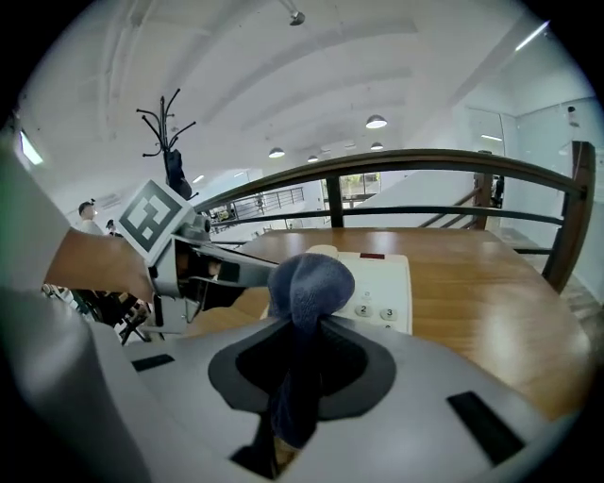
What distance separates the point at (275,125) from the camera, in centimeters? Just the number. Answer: 461.4
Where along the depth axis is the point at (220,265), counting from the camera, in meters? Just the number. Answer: 0.132
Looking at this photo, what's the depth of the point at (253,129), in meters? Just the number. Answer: 4.616
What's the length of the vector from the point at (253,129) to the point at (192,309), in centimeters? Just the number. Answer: 673.0
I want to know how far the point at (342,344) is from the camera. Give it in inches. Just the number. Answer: 2.9
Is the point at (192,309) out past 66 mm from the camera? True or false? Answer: true
